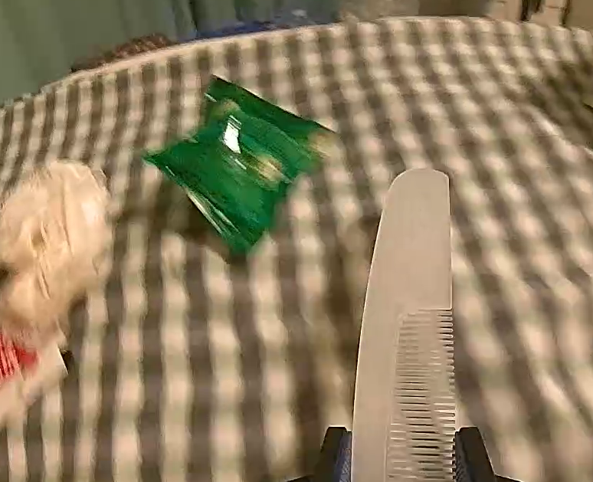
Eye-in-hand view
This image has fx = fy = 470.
For the log: distance between pixel (198, 118) and the green foil packet near (239, 159)? approx. 7.5 centimeters
For the log: distance between the red-and-white sachet near (5, 370) and pixel (587, 401)? approx. 23.0 centimeters
For the log: distance between pixel (61, 339) and the frosted white comb near (411, 274)? approx. 14.1 centimeters
